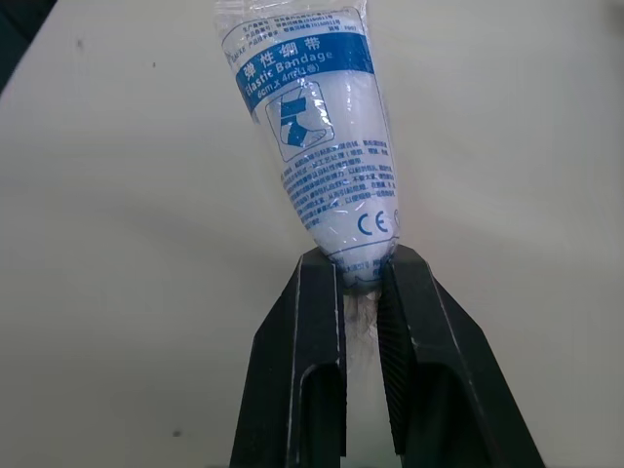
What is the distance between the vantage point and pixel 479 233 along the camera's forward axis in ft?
0.348

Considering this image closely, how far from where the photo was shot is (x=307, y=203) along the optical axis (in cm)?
8.7

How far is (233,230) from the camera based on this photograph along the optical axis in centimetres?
10.6

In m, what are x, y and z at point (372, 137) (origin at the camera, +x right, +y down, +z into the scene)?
(0.014, -0.023, 0.088)

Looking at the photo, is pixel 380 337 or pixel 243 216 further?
pixel 243 216

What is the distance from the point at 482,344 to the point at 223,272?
6.6 centimetres

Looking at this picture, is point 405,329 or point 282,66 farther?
point 282,66

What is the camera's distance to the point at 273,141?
0.090 metres

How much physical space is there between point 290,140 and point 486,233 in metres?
0.061

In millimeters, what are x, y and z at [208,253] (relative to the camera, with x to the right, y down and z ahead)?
(-29, 5, 105)

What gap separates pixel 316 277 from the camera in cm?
7.9

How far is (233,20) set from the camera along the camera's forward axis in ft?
0.313

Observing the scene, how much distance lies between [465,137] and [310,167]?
57 mm

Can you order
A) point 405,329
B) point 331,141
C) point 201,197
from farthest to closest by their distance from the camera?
point 201,197
point 331,141
point 405,329

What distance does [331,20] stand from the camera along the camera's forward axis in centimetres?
9.3

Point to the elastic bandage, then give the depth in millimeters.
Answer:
[322, 136], 85 millimeters

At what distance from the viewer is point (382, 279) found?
0.268 ft

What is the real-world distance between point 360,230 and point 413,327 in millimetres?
25
